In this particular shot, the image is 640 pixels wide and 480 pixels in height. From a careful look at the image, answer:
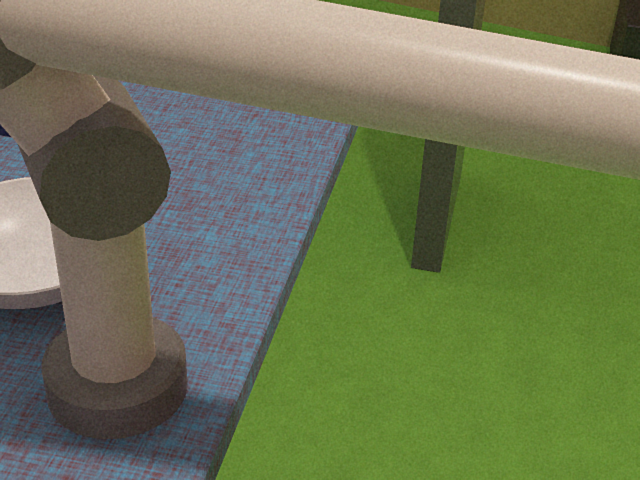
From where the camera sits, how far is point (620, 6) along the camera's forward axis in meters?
3.25

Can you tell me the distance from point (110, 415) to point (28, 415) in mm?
70

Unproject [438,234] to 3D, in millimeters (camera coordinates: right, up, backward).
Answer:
(272, 13, -2275)

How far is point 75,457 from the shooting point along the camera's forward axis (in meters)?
0.64

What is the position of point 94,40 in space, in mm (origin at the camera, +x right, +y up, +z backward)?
(-106, 94, -466)

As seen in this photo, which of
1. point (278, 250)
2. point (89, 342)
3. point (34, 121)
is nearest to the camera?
point (34, 121)

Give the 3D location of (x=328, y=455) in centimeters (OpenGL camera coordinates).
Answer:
(1.6, -40.8, -187.4)

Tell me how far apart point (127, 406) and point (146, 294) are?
0.07 metres

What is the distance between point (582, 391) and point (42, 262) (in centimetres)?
148.8

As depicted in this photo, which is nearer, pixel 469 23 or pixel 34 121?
pixel 34 121

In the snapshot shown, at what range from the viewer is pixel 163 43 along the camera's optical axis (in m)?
0.46

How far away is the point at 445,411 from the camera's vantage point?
1.98 meters

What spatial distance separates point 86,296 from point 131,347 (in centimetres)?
5.1

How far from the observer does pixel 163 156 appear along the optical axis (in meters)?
0.55

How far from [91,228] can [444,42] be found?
0.23m

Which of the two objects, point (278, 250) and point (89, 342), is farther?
point (278, 250)

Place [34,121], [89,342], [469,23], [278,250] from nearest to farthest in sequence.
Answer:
1. [34,121]
2. [89,342]
3. [278,250]
4. [469,23]

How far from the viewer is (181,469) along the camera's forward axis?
24.94 inches

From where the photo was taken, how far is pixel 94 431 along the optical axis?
643 mm

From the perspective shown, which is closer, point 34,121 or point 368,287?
point 34,121

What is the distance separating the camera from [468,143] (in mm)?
474

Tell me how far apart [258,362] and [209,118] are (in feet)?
1.14

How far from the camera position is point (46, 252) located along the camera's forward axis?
80.3cm
